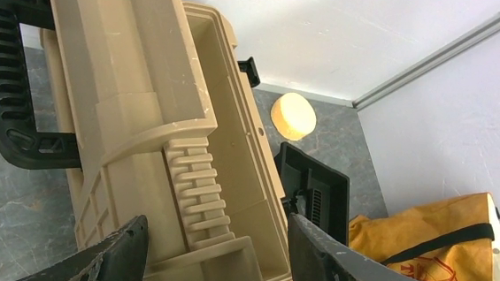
- Please report the left/right offset of the black top handle from the gripper.
[A] 0.15 meters left
[B] 0.15 meters right
- [A] 0.15 meters left
